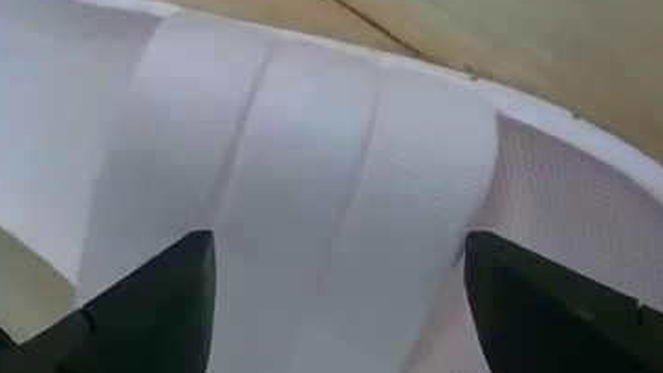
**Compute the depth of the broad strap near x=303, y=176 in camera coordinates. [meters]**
0.124 m.

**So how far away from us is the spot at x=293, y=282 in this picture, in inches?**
5.2 in.

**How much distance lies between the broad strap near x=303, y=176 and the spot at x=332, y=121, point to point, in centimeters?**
1.3 cm.

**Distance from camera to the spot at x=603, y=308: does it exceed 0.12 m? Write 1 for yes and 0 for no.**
0

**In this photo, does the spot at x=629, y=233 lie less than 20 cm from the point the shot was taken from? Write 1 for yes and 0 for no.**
1

